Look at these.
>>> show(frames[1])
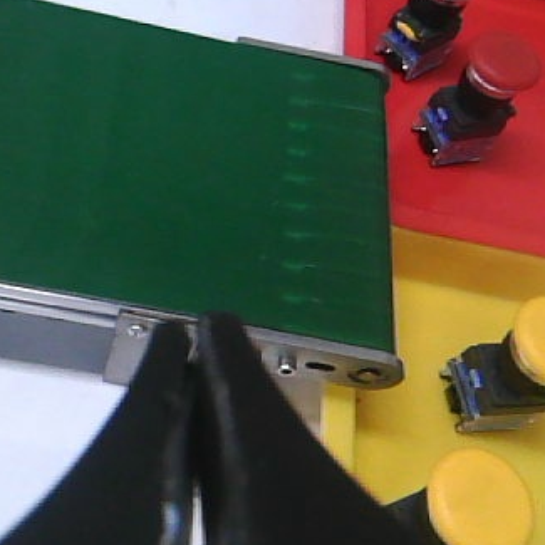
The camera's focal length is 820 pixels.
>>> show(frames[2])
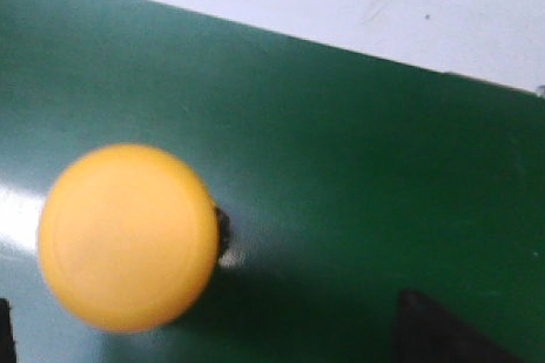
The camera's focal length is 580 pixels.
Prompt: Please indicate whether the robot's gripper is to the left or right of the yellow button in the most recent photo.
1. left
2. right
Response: 2

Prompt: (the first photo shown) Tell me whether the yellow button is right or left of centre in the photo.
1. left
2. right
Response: 2

